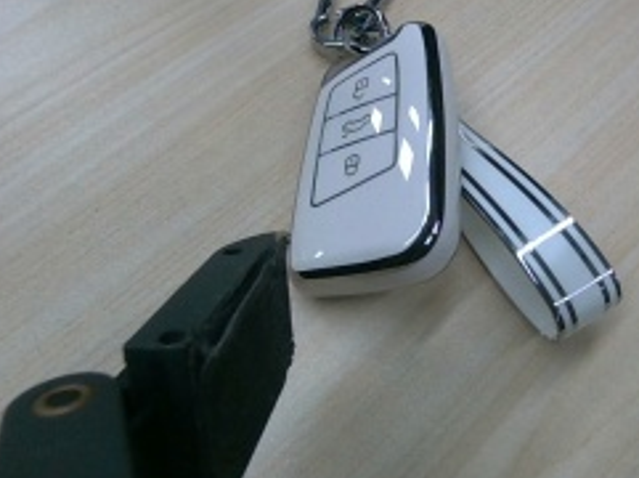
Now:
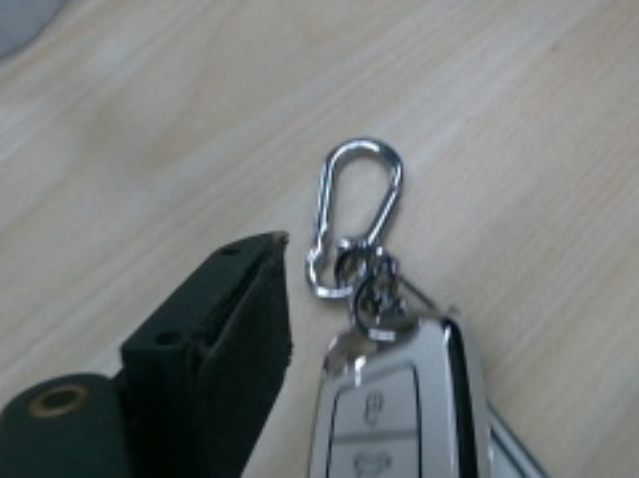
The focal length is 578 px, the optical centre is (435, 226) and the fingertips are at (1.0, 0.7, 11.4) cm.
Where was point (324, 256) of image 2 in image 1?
[327, 20]
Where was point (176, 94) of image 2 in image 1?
out of view
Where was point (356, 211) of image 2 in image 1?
out of view
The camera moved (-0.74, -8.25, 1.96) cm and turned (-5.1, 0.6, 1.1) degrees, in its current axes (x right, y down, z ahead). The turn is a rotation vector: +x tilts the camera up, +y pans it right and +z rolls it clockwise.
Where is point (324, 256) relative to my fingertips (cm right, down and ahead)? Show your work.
Same point in image 1: (327, 20)
Lens distortion: small
Without the rotation = (327, 20) rotated by (5.1, -0.6, -1.1) degrees = (312, -38)
Parallax in y = -38 − 256 = -294 px
Pixels from centre = -38 − 226 = -264 px
Depth = (focal length × move down − pixels from centre × move ahead) / parallax = (578 × (-8.25) − (-264) × 1.96) / (-294) = (-4768.5 − (-517.44)) / (-294) = -4251.06 / (-294) = 14.5 cm
Right of the camera = (x − centre x) × depth / focal length = (324 − 435) × 14.5 / 578 = -2.8 cm
Down from the camera = (y − centre y) × depth / focal length = (256 − 226) × 14.5 / 578 = 0.8 cm
Offset = (right, down, depth) − fingertips = (-2.8, 0.8, 14.5) − (1.0, 0.7, 11.4) = (-3.8, 0.1, 3.1) cm
Between the fingers? no
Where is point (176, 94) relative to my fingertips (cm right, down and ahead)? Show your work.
Same point in image 1: out of view, so can't triangulate
Depth ≈ 16.3 cm
Right of the camera = (x − centre x) × depth / focal length = (176 − 435) × 16.3 / 578 = -7.3 cm
Down from the camera = (y − centre y) × depth / focal length = (94 − 226) × 16.3 / 578 = -3.7 cm
Offset = (right, down, depth) − fingertips = (-7.3, -3.7, 16.3) − (1.0, 0.7, 11.4) = (-8.3, -4.4, 4.9) cm
Between the fingers? no
